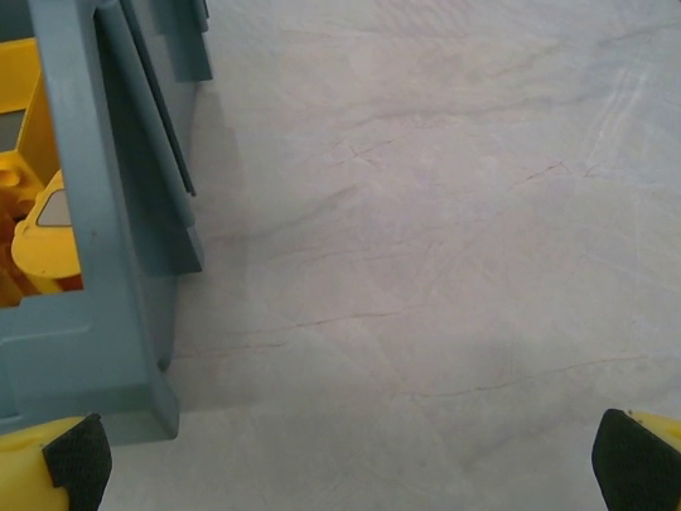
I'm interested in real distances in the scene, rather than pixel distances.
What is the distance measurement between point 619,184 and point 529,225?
0.180 feet

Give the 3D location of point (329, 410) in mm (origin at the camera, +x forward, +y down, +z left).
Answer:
(162, 51, 3)

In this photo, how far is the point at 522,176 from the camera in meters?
0.233

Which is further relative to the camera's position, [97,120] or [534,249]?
[534,249]

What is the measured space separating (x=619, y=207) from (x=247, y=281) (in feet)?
0.544

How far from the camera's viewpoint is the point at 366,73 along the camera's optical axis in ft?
0.954

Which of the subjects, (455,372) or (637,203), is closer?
(455,372)

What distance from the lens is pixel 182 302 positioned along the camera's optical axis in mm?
190

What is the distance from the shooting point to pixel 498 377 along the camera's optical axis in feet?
0.553

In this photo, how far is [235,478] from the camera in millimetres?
149

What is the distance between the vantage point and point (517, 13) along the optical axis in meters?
0.337

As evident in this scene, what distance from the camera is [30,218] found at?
0.172 meters

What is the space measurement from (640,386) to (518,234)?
7.4cm

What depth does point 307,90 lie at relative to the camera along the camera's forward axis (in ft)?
0.922

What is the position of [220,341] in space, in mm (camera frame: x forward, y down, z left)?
(179, 31, 43)

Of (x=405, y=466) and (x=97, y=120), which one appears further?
(x=405, y=466)

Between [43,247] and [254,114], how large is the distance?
0.137 metres

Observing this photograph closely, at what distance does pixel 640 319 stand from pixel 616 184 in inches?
2.95

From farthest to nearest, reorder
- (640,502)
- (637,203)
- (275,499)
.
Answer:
1. (637,203)
2. (275,499)
3. (640,502)

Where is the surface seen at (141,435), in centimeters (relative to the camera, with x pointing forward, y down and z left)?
(12.9, 4.7, 5.2)

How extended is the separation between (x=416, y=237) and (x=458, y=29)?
186 mm

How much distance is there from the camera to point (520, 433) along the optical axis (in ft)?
0.514

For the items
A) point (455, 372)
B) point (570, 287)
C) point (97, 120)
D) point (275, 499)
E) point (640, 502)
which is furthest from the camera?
point (570, 287)
